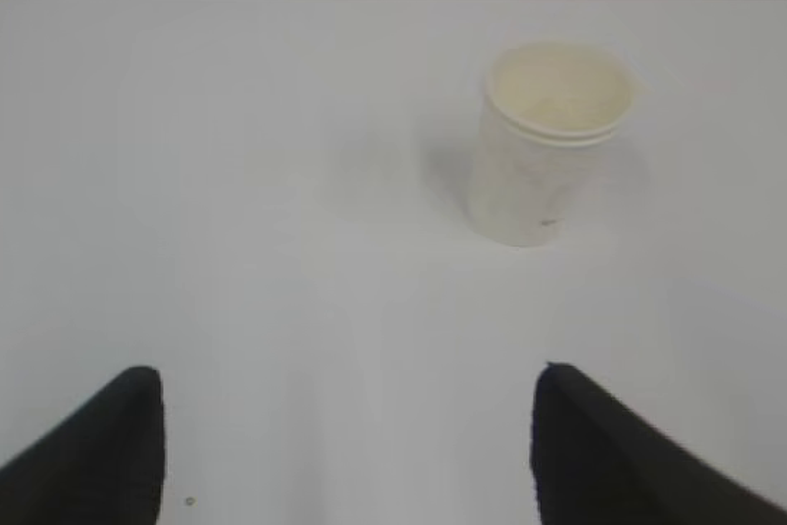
real length of the cup @ (556, 96) (inches): 4
the cup @ (556, 96) distance from lens (inches): 15
